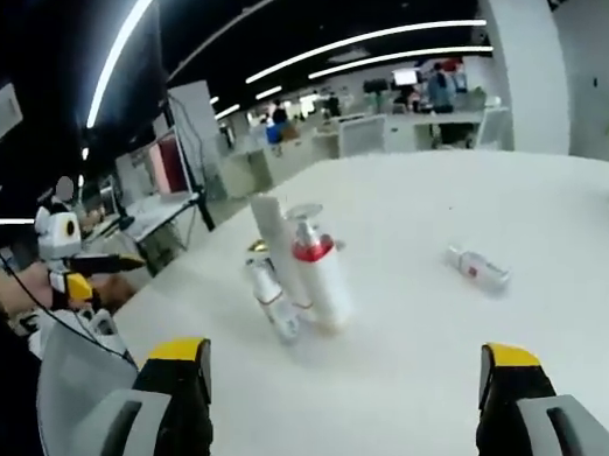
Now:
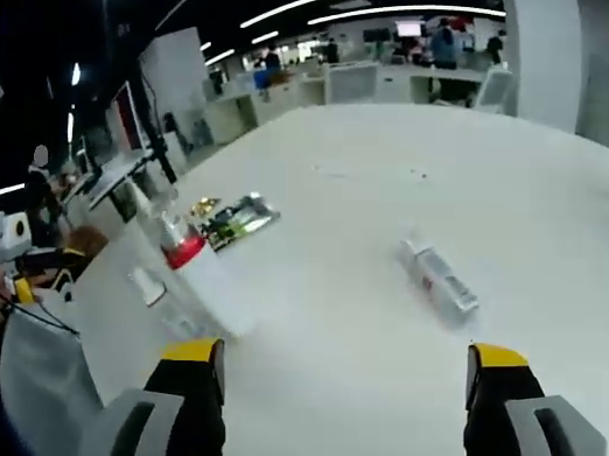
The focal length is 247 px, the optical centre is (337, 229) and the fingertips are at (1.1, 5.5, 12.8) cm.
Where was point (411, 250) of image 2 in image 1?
[456, 253]
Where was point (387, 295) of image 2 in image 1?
[445, 285]
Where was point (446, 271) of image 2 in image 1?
[485, 261]
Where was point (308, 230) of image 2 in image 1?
[372, 250]
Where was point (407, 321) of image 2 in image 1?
[463, 298]
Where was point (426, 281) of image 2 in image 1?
[472, 270]
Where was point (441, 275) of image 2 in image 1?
[483, 264]
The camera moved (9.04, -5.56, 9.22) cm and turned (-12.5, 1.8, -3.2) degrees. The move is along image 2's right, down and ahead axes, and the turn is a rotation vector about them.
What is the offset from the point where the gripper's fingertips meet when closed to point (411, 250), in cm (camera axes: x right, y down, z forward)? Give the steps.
Match in image 1: (456, 253)
Lens distortion: small
With the camera's turn undone = (456, 253) rotated by (12.5, -1.8, 3.2) degrees = (447, 205)
Disparity in y = 205 - 250 = -45 px
Pixels from centre = 205 - 229 = -24 px
Depth = (focal length * move down - pixels from centre * move ahead) / disparity = (247 * (-5.56) - (-24) * 9.22) / (-45) = (-1373.32 - (-221.28)) / (-45) = -1152.04 / (-45) = 25.6 cm
Right of the camera: about 7.9 cm
Down from the camera: about 2.2 cm
From the fingertips = (right, down, depth) - fingertips = (7.9, 2.2, 25.6) - (1.1, 5.5, 12.8) = (6.8, -3.3, 12.8) cm
Between the fingers? no
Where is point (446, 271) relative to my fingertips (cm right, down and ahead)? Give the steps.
Match in image 1: (485, 261)
Lens distortion: large, but it mostly cancels out here
With the camera's turn undone = (485, 261) rotated by (12.5, -1.8, 3.2) degrees = (473, 215)
Disparity in y = 215 - 271 = -56 px
Pixels from centre = 215 - 229 = -14 px
Depth = (focal length * move down - pixels from centre * move ahead) / disparity = (247 * (-5.56) - (-14) * 9.22) / (-56) = (-1373.32 - (-129.08)) / (-56) = -1244.24 / (-56) = 22.2 cm
Right of the camera: about 10.6 cm
Down from the camera: about 4.0 cm
From the fingertips = (right, down, depth) - fingertips = (10.6, 4.0, 22.2) - (1.1, 5.5, 12.8) = (9.5, -1.5, 9.4) cm
Between the fingers? no
